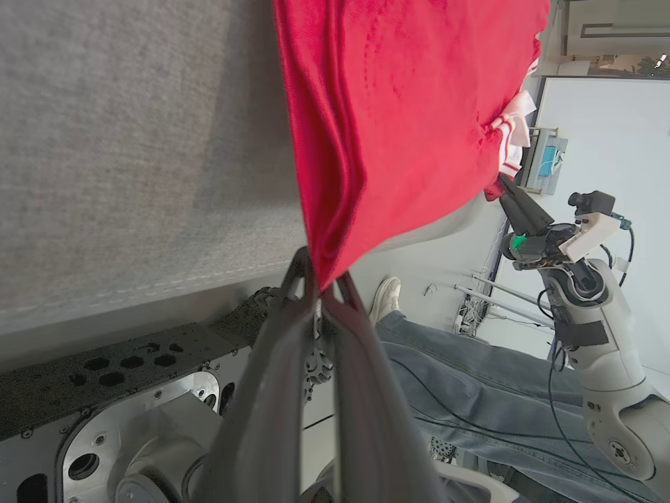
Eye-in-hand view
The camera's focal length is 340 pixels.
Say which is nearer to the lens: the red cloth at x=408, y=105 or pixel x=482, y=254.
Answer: the red cloth at x=408, y=105
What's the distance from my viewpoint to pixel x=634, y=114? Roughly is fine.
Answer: about 3.57 meters
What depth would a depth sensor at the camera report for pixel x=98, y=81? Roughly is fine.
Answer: about 0.07 meters
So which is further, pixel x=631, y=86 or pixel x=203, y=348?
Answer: pixel x=631, y=86
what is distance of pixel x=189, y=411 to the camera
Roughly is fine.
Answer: about 0.36 meters
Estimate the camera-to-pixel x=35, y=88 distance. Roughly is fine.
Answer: about 0.06 meters
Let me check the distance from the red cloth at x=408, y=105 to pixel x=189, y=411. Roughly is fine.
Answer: about 0.38 meters
